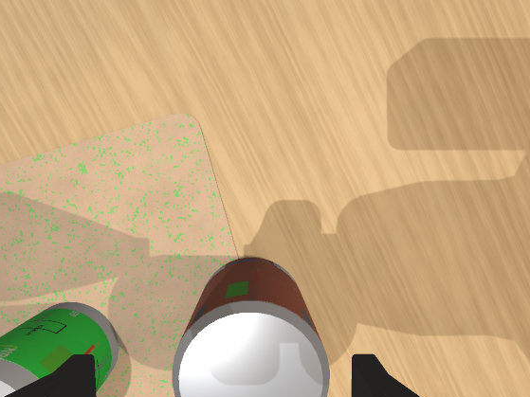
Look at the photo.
the bottle @ (30, 356) side relative to gripper (left/right): left
the spot at pixel (365, 122) horizontal side vs hand: right
the spot at pixel (428, 44) relative offset (hand frame) (inches): right 5.0, up 6.0 and forward 7.0
